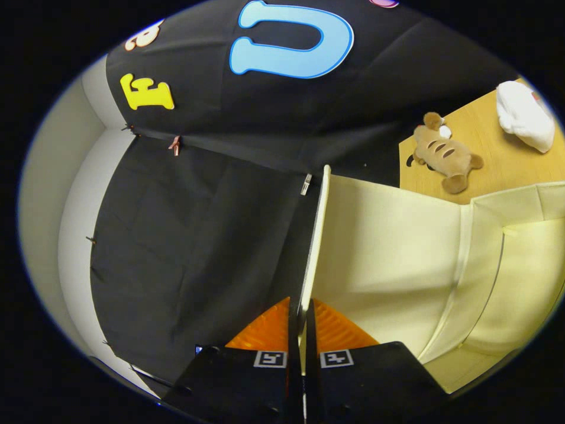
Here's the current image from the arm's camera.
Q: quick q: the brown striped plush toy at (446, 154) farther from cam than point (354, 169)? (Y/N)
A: N.
